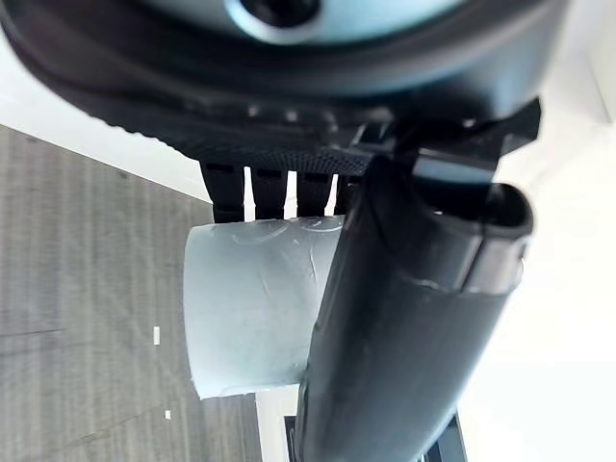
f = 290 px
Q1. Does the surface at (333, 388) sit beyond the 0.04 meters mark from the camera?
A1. yes

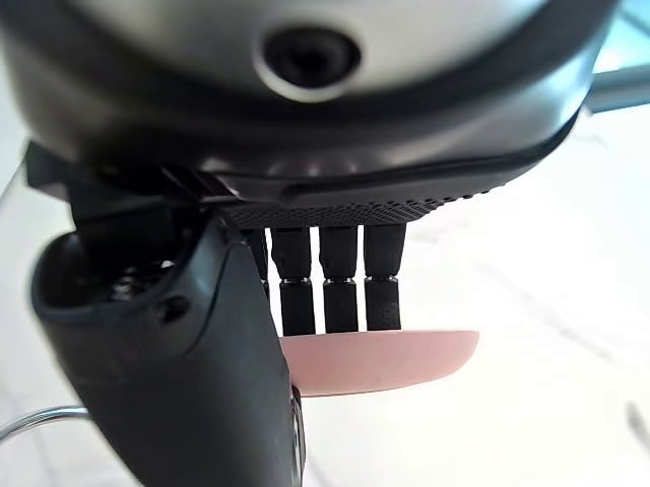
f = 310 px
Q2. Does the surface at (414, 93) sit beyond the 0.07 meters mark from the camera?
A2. no

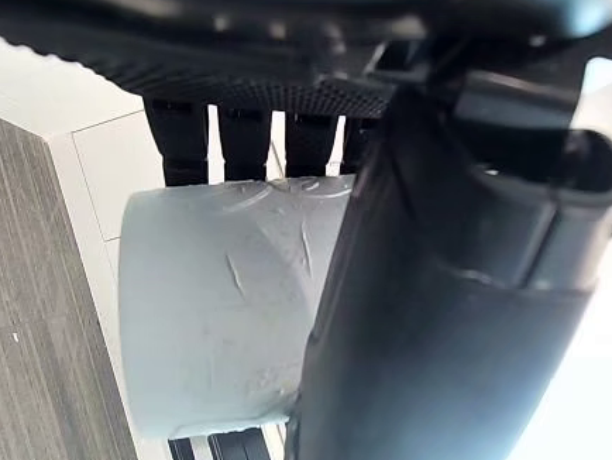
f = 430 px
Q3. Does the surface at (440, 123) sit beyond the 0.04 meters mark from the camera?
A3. yes

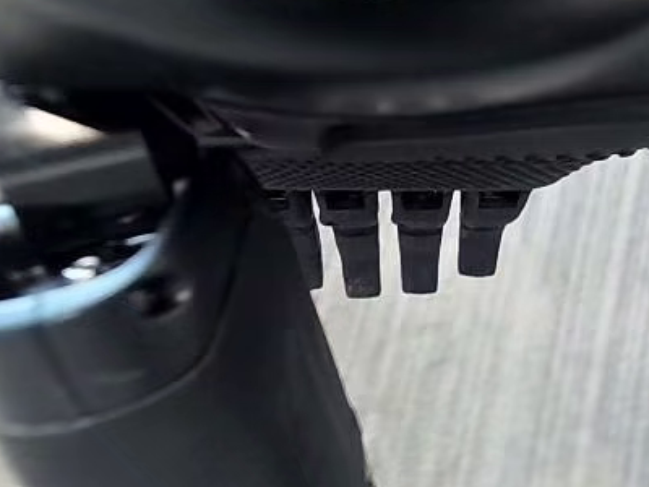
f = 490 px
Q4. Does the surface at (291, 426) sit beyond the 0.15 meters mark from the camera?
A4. no

